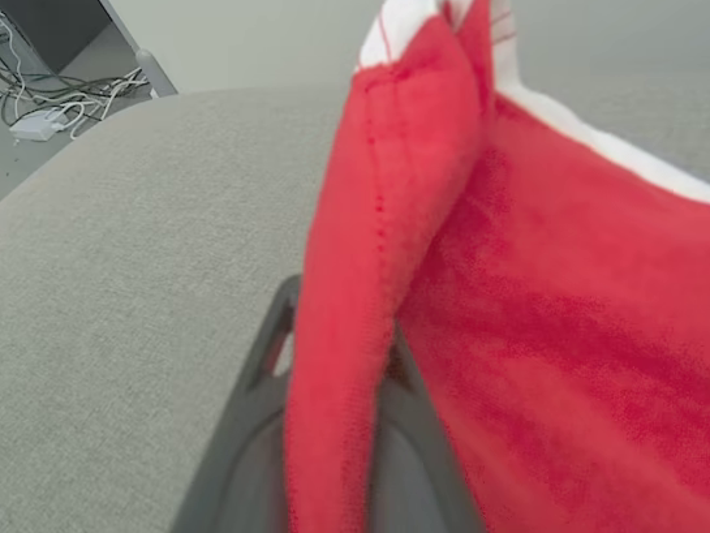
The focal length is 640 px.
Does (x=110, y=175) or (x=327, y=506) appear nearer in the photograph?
(x=327, y=506)

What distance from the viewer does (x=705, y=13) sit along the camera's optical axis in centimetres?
53.4

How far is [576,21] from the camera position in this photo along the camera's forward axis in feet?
1.980

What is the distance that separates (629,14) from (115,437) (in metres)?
0.550

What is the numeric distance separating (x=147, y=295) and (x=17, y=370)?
78mm

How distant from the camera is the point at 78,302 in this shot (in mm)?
343

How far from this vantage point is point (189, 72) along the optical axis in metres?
1.021

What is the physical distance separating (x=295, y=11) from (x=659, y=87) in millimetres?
589

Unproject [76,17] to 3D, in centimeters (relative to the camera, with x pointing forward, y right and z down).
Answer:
(211.6, -94.6, -84.6)

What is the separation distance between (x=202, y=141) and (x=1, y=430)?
234 millimetres

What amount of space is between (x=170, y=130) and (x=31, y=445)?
0.281 metres

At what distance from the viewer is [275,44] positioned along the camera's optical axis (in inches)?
34.31

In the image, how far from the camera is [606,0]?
573mm

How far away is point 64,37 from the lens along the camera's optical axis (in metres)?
2.069

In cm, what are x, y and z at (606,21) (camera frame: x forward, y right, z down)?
(58.8, 23.1, -22.6)

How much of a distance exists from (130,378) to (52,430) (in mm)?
41

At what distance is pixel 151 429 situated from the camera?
253 millimetres

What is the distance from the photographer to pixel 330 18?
2.548ft

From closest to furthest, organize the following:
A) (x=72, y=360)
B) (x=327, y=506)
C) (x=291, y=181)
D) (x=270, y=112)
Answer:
(x=327, y=506) → (x=72, y=360) → (x=291, y=181) → (x=270, y=112)

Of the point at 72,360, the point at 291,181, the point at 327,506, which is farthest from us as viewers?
the point at 291,181

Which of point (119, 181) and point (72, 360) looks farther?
point (119, 181)

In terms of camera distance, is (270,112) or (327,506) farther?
(270,112)

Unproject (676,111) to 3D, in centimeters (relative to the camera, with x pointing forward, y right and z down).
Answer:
(28.5, 14.3, -6.9)
